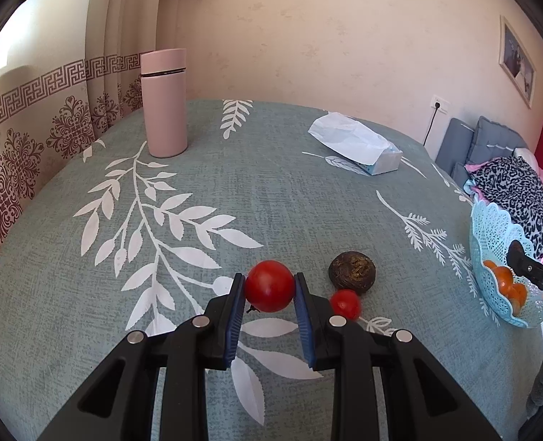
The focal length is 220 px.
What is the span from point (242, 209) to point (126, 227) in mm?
121

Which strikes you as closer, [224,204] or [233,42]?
[224,204]

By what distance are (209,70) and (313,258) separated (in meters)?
0.984

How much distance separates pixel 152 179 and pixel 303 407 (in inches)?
10.81

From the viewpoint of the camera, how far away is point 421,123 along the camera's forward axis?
105.9 centimetres

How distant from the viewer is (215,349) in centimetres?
6.3

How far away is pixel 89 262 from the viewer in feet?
0.478

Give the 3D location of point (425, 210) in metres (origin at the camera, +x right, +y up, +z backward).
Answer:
(0.240, 0.017, -0.283)

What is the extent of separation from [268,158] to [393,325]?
25.8 centimetres

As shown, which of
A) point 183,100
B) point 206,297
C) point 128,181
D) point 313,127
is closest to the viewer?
point 206,297

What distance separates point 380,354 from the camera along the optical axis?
0.058 m

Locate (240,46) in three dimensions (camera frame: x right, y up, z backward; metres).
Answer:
(-0.134, 0.766, -0.743)

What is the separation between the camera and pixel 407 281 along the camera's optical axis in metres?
0.185

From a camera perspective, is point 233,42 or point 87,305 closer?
point 87,305

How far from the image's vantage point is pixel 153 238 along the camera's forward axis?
0.595 ft

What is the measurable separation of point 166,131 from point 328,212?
243 millimetres

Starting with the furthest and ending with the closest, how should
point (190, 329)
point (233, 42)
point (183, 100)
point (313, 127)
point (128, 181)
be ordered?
point (233, 42) > point (313, 127) > point (183, 100) > point (128, 181) > point (190, 329)

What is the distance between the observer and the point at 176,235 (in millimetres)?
188

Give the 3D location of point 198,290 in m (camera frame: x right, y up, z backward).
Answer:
(-0.055, -0.053, -0.155)

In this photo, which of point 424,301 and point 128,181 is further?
point 128,181

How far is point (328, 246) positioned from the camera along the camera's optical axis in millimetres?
207

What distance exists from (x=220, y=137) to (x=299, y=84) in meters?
0.775

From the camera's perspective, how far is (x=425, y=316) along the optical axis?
156 millimetres
